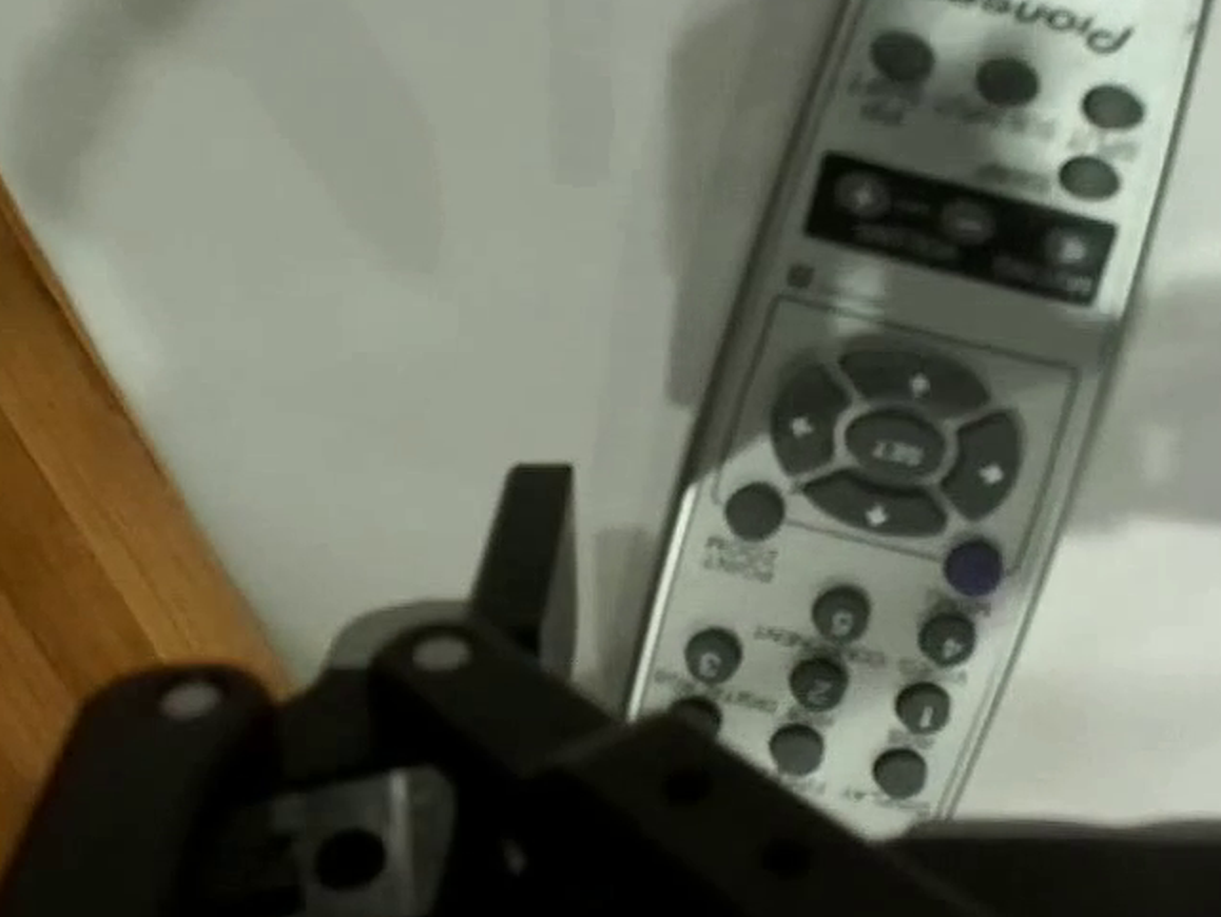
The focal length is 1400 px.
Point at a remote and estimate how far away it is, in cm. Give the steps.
Location: (936, 253)
Opposite edges: (779, 181), (1130, 290)
Apparent span = √((1130 - 779)² + (290 - 181)²) = 368 px
True span ≈ 4.7 cm
Depth = focal length × true span / apparent span = 1400 × 4.7 / 368 = 17.9 cm
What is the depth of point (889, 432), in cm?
18.6
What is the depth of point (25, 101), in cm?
20.1
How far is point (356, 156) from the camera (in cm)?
19.5
